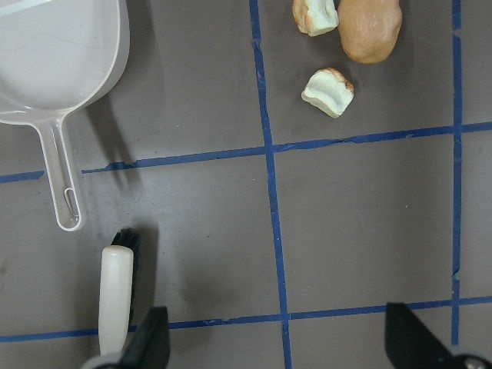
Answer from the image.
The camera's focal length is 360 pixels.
**Please work out how wide the brush handle near (x=117, y=264) is. No need to be exact. Say it as you would aloud.**
Thirty-eight millimetres.

**How far does the brush handle near (x=117, y=264) lie from the point of view of this shot? No need to be exact. Say it as you would aloud.**
Four hundred thirty-seven millimetres.

